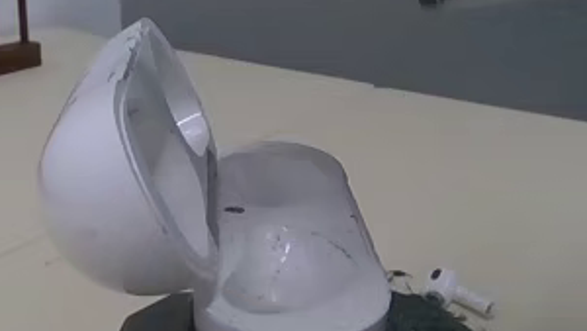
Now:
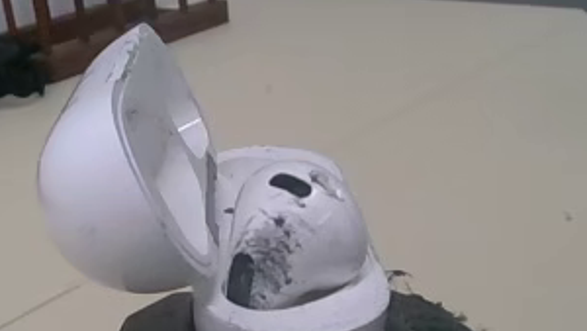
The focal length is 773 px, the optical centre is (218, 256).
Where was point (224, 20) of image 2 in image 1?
[36, 63]
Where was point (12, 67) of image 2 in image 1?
out of view
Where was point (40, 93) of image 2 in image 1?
out of view
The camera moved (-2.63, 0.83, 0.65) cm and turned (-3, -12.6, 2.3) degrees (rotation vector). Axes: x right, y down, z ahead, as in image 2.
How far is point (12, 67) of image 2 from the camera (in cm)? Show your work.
Same point in image 1: out of view, so can't triangulate
Estimated depth ≈ 56.0 cm
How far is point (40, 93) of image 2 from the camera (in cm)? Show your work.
Same point in image 1: out of view, so can't triangulate
Estimated depth ≈ 56.4 cm
